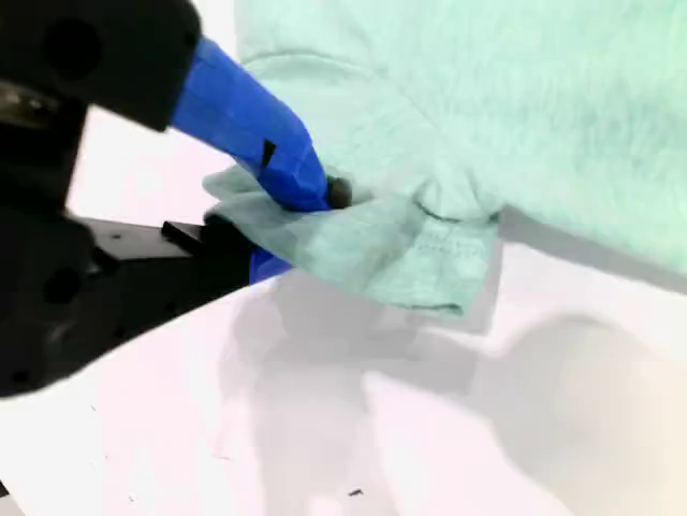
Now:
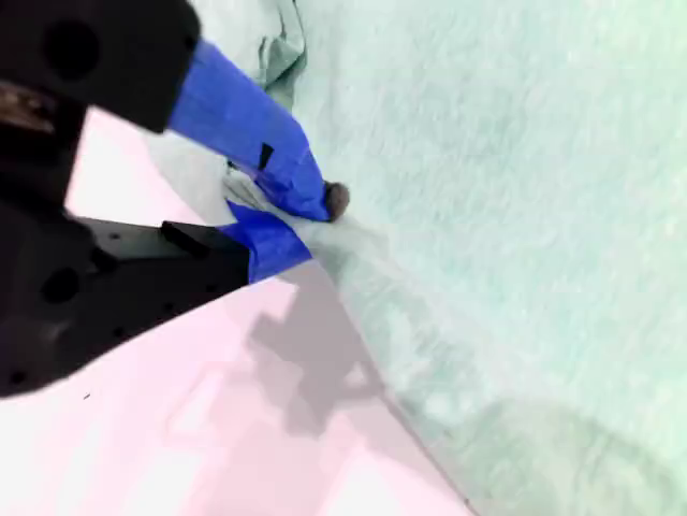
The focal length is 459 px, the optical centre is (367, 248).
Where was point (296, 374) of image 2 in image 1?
out of view
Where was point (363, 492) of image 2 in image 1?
out of view
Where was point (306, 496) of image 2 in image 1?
out of view
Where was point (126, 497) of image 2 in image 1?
out of view
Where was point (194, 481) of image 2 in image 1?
out of view
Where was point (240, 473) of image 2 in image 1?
out of view
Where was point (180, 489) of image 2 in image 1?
out of view
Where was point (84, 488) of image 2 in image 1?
out of view
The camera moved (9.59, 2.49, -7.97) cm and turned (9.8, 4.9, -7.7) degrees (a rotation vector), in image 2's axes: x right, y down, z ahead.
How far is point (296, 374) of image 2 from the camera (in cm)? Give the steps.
Match in image 1: out of view, so can't triangulate
Estimated depth ≈ 14.5 cm
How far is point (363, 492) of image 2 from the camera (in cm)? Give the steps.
Match in image 1: out of view, so can't triangulate
Estimated depth ≈ 12.7 cm
